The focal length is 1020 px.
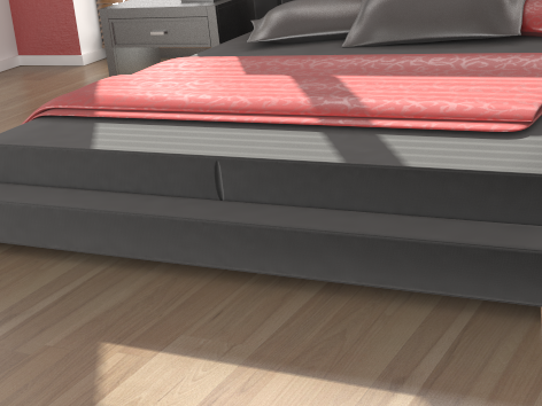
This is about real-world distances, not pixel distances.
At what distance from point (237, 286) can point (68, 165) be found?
70cm

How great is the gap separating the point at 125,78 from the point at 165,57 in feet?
7.58

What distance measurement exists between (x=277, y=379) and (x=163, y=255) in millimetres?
674

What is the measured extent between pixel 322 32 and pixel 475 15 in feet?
2.20

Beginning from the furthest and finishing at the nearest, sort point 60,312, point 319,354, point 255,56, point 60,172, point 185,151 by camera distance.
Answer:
point 255,56 → point 60,172 → point 185,151 → point 60,312 → point 319,354

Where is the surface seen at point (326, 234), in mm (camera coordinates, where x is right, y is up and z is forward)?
(137, -76, 2511)

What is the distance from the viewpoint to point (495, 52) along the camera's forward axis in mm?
3666

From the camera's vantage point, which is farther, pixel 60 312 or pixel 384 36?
pixel 384 36

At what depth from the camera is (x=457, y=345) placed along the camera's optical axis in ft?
7.49

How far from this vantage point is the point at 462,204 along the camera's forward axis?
97.2 inches

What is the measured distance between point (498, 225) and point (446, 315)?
247 millimetres

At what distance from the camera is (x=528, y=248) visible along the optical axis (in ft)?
7.46

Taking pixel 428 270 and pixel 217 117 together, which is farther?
pixel 217 117

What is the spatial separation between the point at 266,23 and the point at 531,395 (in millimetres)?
2569

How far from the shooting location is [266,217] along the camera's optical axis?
2.64 metres

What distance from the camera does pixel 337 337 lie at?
7.81ft

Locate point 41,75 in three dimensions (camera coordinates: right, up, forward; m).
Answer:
(-1.33, 0.74, 5.86)

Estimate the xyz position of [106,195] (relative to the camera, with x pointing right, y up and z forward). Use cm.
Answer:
(-48, 2, 296)

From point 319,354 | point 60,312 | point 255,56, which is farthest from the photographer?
point 255,56

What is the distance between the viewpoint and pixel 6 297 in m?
2.82

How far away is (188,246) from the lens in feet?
8.93

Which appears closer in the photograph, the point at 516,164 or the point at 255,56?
the point at 516,164

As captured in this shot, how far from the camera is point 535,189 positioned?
2.37 m
